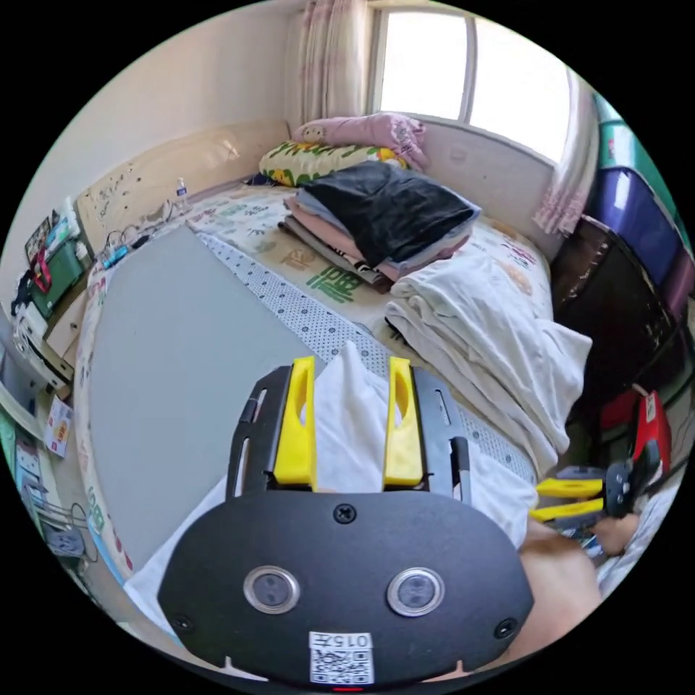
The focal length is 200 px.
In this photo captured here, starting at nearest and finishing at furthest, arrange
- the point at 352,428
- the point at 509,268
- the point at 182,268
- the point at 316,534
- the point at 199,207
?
the point at 316,534 → the point at 352,428 → the point at 182,268 → the point at 509,268 → the point at 199,207

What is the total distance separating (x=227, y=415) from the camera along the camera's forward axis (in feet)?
0.778

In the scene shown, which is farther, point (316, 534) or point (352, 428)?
point (352, 428)

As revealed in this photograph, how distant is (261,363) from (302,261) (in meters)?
0.303

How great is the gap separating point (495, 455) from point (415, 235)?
428mm

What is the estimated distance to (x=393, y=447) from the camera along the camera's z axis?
7.0 centimetres

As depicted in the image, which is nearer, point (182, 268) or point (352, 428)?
point (352, 428)

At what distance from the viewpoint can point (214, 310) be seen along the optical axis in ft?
1.153

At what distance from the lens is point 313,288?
1.344 ft

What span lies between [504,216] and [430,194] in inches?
44.44

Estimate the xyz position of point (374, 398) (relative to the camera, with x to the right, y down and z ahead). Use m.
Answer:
(0.030, 0.054, 0.242)

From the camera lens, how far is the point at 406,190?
14.83 inches

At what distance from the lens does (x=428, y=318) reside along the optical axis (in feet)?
1.006

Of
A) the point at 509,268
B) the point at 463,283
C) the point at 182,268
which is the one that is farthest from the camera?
the point at 509,268

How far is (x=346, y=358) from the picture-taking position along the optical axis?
265mm

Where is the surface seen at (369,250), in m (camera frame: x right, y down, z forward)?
(0.040, -0.207, 0.376)

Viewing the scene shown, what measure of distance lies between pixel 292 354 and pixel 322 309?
0.111 metres

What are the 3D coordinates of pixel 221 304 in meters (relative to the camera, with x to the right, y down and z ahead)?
(-0.266, -0.102, 0.362)

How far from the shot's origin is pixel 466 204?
1.200 feet

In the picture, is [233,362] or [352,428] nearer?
[352,428]

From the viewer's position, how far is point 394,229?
1.215 ft

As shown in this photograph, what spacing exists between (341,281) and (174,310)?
0.395 meters

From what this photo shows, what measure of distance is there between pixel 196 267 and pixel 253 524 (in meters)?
0.659
